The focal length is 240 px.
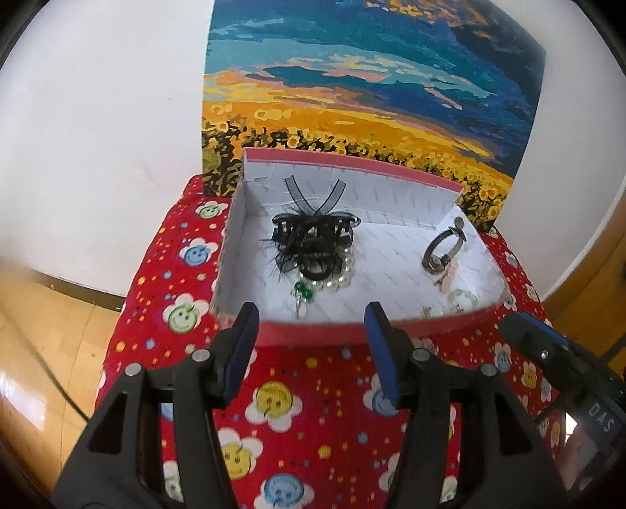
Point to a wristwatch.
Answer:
(444,248)

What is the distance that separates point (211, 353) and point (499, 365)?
0.28m

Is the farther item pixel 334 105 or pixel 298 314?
pixel 334 105

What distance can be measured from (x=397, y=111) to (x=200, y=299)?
0.30m

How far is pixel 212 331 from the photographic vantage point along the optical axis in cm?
17.5

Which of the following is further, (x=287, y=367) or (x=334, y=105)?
(x=334, y=105)

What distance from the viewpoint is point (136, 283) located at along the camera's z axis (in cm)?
19.1

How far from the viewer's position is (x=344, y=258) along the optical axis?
0.779ft

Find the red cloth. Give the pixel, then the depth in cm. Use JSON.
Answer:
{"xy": [313, 430], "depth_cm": 13.5}

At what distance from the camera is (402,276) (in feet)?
0.81

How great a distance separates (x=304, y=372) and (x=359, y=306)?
8.0cm

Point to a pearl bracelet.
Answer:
(340,280)

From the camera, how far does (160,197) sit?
1.181 ft

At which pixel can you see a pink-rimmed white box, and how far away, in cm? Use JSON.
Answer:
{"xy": [333, 333], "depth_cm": 15.8}

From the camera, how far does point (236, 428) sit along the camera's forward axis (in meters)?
0.13

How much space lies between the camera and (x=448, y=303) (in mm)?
227

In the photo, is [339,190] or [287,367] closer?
[287,367]

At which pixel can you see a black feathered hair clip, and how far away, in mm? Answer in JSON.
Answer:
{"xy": [313, 239], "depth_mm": 208}

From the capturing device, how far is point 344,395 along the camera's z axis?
0.16 metres

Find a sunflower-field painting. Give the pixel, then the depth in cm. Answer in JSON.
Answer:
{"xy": [372, 98], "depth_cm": 23.3}

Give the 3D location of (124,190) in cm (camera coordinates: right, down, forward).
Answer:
(-34.7, -11.1, 34.2)

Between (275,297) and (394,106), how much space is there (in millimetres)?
254

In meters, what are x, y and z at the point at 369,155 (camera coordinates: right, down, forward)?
(0.077, -0.119, 0.279)
